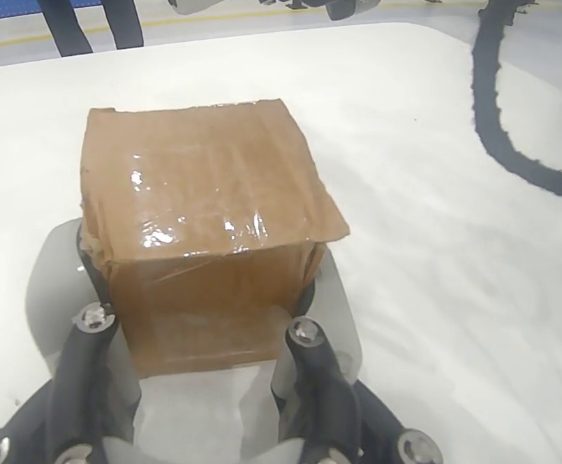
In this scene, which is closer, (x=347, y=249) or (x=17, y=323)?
(x=17, y=323)

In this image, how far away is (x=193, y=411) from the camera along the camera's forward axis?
0.127 meters

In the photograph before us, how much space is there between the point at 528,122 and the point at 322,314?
0.361m

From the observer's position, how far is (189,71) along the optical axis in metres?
0.355

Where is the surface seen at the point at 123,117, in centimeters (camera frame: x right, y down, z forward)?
(-5.7, -4.2, 11.6)

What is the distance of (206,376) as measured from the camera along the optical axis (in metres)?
0.138

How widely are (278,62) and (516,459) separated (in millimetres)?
393

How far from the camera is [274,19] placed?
2.719 m

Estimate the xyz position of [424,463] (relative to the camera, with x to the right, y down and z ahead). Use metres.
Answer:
(0.029, 0.047, 0.070)

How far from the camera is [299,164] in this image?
0.381 ft

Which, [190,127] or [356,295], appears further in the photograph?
[356,295]

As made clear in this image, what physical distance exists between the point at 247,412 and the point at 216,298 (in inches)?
2.42

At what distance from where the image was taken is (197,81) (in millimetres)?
340

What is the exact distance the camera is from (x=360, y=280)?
0.190m

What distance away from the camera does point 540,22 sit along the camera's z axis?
364.7cm

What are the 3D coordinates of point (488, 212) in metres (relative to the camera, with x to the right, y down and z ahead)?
(0.135, -0.013, 0.250)

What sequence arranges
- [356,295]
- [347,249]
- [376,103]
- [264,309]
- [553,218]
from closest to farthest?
[264,309] → [356,295] → [347,249] → [553,218] → [376,103]

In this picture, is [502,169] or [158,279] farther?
[502,169]

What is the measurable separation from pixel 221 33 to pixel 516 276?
2.659 meters

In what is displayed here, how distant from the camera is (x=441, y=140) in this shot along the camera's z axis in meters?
0.311

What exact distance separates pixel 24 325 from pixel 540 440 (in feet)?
0.760

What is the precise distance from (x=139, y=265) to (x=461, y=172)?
0.869 feet

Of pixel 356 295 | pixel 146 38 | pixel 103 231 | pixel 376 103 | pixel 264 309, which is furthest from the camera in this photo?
pixel 146 38
